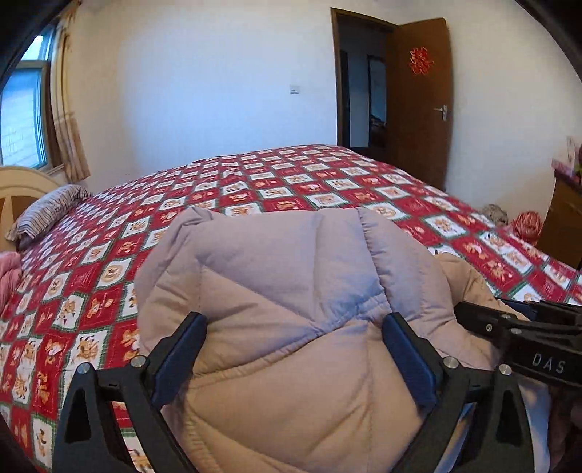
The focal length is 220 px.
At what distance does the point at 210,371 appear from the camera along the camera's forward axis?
0.09 meters

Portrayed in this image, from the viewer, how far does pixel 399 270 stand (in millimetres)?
113

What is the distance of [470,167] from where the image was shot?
1.43 metres

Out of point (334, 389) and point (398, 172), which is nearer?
point (334, 389)

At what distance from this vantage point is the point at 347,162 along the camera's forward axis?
2.566 ft

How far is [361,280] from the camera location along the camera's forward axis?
0.359ft

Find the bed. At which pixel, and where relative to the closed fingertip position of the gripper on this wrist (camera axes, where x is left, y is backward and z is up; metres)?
(254, 189), offset (0.106, -0.465, 0.203)

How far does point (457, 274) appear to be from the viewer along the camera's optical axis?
12.6 centimetres

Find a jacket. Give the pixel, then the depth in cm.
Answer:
[291, 291], 10.6 cm

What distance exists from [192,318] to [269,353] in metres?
0.04

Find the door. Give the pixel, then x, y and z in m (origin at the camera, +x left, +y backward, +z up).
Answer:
(418, 102), at (-1.296, -1.672, 1.543)

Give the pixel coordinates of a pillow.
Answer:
(47, 211)

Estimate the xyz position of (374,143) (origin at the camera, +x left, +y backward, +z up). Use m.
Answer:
(-1.565, -3.782, 2.067)

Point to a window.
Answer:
(26, 108)

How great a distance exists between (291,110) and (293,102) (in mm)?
92

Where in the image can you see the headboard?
(22, 181)

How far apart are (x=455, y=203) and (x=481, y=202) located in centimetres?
155.2

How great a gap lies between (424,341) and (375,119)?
454.4cm

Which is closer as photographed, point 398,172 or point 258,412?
point 258,412

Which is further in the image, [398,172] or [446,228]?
[398,172]

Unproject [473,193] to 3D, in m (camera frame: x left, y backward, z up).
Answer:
(-1.630, -1.485, 0.519)

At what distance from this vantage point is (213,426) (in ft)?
0.22

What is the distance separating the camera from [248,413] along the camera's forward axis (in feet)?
0.22
